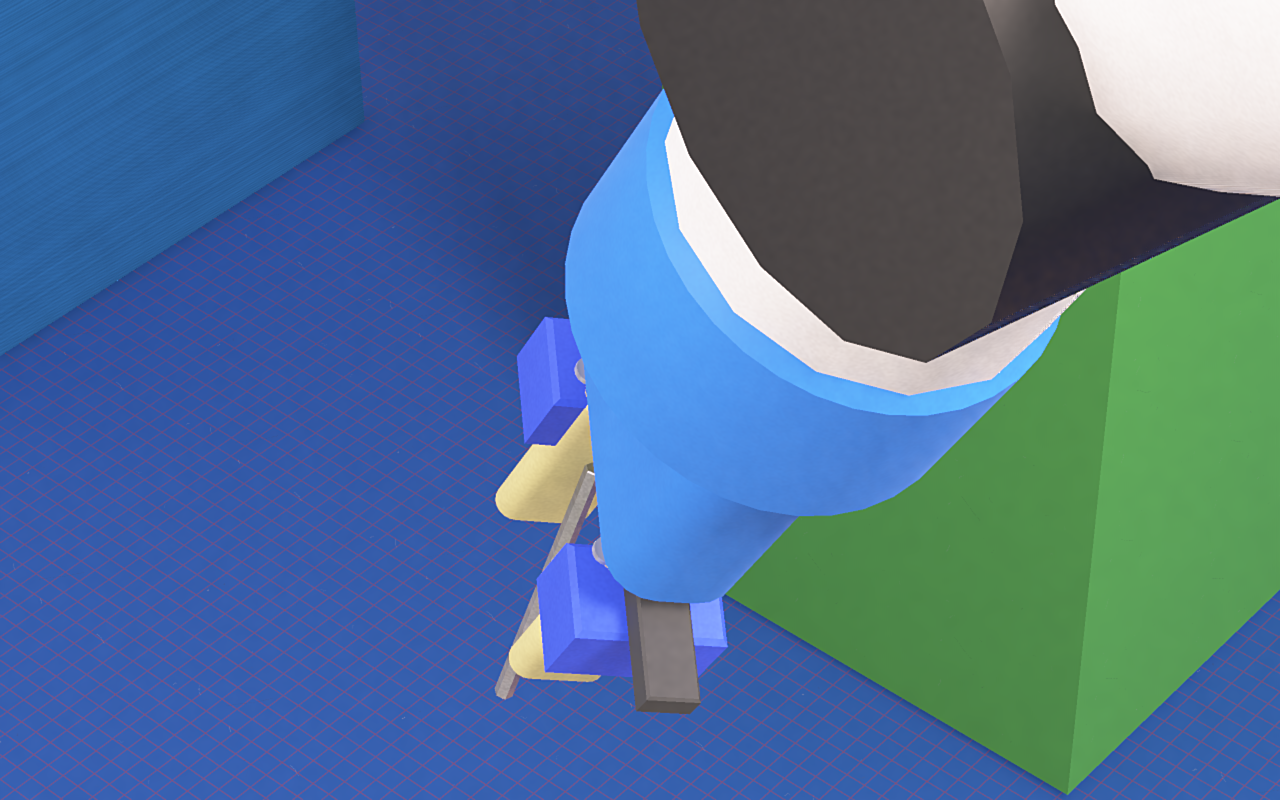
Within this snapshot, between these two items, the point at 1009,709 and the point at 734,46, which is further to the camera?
the point at 1009,709

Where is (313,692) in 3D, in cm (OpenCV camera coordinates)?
(-19.0, 17.1, 195.1)

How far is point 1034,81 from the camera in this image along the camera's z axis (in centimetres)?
38.6

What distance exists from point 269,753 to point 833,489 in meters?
1.44

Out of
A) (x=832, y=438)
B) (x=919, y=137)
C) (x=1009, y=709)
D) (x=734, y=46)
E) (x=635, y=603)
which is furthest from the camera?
(x=1009, y=709)

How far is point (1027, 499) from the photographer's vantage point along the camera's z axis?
1.77 metres

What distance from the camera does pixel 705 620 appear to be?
1.862ft

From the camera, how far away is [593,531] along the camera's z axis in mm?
2052

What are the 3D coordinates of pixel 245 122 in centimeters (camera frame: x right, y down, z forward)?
(-26.8, -18.8, 227.1)

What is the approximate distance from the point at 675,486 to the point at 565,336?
0.06m

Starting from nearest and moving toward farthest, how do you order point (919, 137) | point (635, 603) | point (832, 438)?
1. point (919, 137)
2. point (832, 438)
3. point (635, 603)

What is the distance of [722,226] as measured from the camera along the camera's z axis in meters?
0.47

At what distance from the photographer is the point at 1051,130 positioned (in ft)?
1.28

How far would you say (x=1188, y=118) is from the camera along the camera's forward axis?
37.6cm

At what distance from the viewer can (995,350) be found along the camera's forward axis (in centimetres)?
47.8

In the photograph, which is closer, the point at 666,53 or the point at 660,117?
the point at 666,53

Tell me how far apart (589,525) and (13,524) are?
1.166 feet

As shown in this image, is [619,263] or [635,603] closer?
[619,263]

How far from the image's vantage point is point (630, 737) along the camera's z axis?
1920 mm

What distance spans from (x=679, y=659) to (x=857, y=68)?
16.7 centimetres

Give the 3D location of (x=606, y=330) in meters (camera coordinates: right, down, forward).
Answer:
(-0.005, -0.010, 0.502)

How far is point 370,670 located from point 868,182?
1.57 meters

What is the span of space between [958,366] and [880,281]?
5.4 cm
